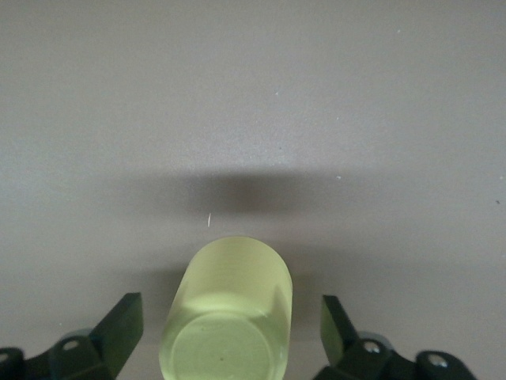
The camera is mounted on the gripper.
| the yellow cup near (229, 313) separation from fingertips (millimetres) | 37 |
